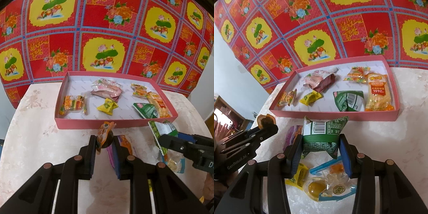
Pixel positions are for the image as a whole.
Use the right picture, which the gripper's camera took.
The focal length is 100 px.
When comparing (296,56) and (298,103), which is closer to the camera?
(298,103)

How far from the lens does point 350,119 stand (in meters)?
0.16

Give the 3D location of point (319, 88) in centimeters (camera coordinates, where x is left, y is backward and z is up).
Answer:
(0.4, -22.6, 4.2)

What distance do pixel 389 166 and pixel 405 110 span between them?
0.13 meters

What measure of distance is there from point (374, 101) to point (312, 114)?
111 millimetres

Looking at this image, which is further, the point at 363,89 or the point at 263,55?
the point at 263,55

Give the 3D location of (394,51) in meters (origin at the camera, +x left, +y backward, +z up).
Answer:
(-0.184, -0.177, 0.141)

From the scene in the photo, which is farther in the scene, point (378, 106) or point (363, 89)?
point (363, 89)

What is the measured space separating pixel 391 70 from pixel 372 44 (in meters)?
0.08

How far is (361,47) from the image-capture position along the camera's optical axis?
20.8cm

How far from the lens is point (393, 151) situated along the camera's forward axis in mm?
106

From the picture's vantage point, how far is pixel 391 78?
150 mm

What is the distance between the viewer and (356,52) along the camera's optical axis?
0.22 meters

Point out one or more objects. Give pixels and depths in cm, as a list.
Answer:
- green foil packet (321, 138): 10.3 cm

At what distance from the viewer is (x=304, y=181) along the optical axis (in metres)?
0.12

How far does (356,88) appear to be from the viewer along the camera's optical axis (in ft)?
0.68

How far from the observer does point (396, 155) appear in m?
0.10

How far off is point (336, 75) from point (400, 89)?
0.17 metres
